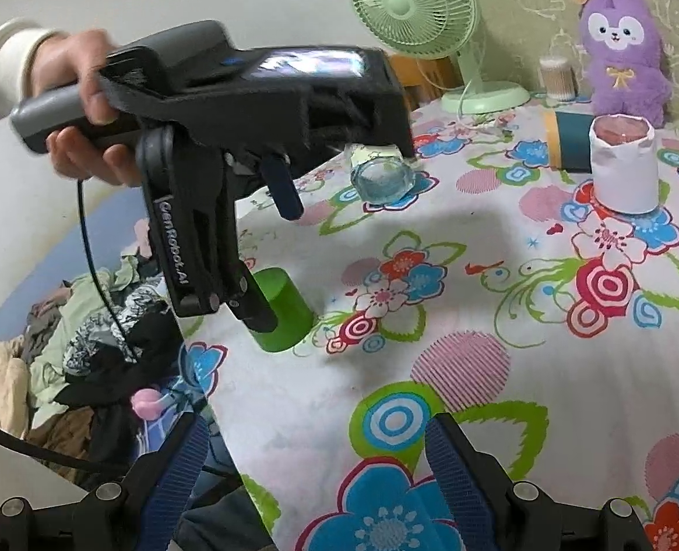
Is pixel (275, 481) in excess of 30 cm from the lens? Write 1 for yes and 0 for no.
0
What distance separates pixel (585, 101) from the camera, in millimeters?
I'd say 452 mm.
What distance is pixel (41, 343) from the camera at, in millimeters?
Somewhere near 887 mm.
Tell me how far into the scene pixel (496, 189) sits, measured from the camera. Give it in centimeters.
I'd estimate 33.1 cm.
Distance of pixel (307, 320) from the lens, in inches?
The depth is 10.9 in.
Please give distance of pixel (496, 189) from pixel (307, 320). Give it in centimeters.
~22.8 cm
